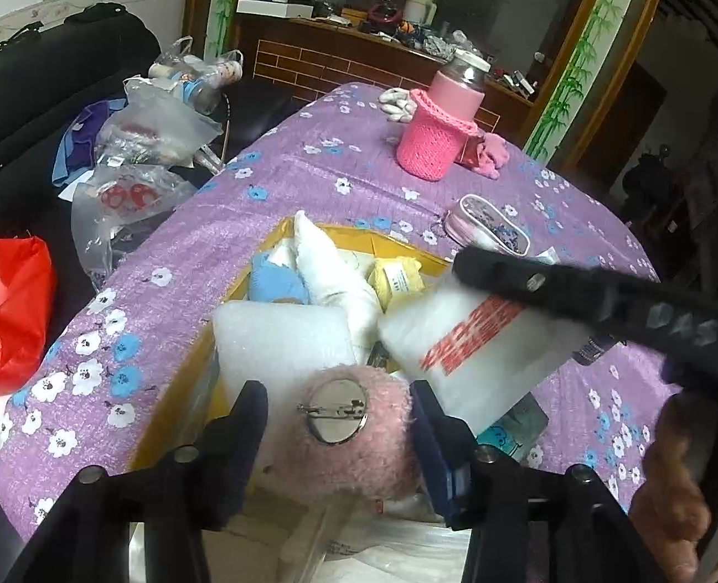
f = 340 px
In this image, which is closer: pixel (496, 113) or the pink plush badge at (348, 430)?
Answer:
the pink plush badge at (348, 430)
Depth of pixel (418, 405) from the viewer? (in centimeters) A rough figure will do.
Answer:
10 cm
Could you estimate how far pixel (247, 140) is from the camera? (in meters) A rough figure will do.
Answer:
0.96 m
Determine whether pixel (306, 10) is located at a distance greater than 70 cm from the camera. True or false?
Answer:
true
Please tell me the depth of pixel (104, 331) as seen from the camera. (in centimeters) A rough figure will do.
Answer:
18 cm
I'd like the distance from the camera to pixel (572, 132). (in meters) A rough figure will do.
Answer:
1.13 m
